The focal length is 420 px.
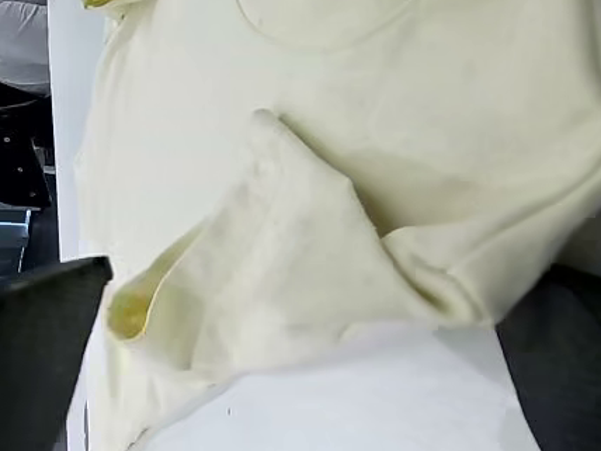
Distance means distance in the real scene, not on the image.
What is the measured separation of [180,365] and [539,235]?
0.548ft

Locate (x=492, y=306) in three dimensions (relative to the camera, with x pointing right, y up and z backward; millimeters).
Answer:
(29, -12, -63)

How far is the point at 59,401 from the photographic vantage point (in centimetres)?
7.9

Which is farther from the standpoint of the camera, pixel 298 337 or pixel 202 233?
pixel 202 233

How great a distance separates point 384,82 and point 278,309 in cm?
6.4

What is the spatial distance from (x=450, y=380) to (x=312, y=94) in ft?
0.30

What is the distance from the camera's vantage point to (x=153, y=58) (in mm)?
287

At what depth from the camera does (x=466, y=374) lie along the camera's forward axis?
0.306 ft

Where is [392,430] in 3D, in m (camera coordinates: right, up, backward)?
(0.025, -0.056, -0.111)

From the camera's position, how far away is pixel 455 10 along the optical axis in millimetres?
92

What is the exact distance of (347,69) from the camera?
124mm

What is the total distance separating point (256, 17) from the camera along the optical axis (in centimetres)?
17.3

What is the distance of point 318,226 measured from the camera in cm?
9.3

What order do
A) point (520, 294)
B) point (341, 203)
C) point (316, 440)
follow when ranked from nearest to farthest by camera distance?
1. point (520, 294)
2. point (341, 203)
3. point (316, 440)

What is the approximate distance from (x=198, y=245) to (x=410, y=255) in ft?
0.40

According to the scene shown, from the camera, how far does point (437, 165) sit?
0.303 ft

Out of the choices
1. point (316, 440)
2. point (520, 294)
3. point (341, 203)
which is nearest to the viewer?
point (520, 294)

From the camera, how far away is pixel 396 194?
84mm

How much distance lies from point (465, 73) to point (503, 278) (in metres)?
0.05

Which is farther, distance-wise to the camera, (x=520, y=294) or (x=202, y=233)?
(x=202, y=233)

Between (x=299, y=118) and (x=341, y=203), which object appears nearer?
(x=341, y=203)

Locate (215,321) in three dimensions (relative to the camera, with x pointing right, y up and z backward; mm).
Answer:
(-35, -39, -173)
